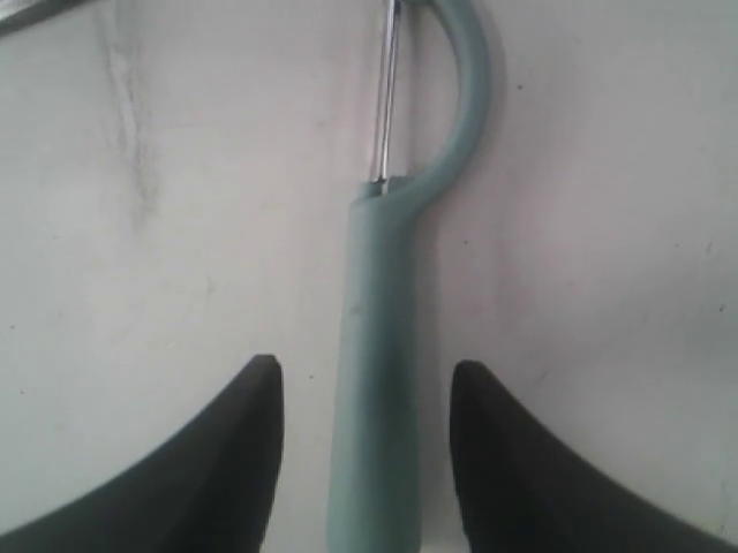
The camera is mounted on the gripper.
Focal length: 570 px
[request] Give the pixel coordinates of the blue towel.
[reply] I don't see a blue towel.
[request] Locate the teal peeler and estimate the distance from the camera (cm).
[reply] <382, 381>, 14.0 cm
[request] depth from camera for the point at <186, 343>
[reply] 15.7 cm.
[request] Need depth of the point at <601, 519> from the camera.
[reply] 6.4 cm.
